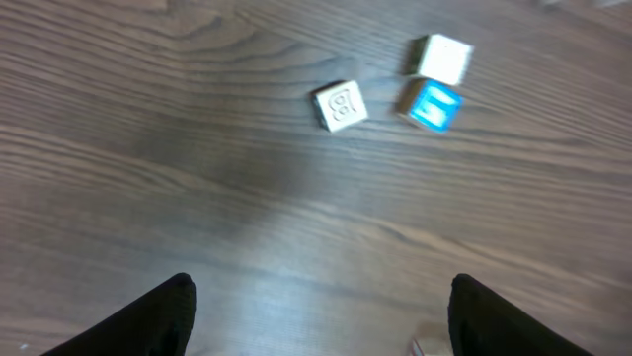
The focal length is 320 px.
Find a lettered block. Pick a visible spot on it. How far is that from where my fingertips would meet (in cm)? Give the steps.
Where the fingertips would meet: pixel (314, 292), depth ≈ 9.5 cm
Lettered block: pixel (431, 104), depth ≈ 23.6 cm
Ahead = object depth − fingertip depth = 23.6 − 9.5 = 14.1 cm
Right of the fingertips ≈ 8.5 cm
Down from the fingertips ≈ -8.9 cm
Total distance = √(ahead² + right² + down²) = √(14.1² + 8.5² + (-8.9)²) = 18.7 cm
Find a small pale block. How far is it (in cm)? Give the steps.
Location: (339, 102)
Edge pixels: (321, 113), (362, 97)
Size in the image = √((362 − 321)² + (113 − 97)²) = 44 px
Real size ≈ 3.1 cm
Depth = focal length × real size ÷ size in the image = 320 × 3.1 ÷ 44 = 22.5 cm
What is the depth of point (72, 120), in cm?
24.2
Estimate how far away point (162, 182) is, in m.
0.260
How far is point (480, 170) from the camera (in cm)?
28.6
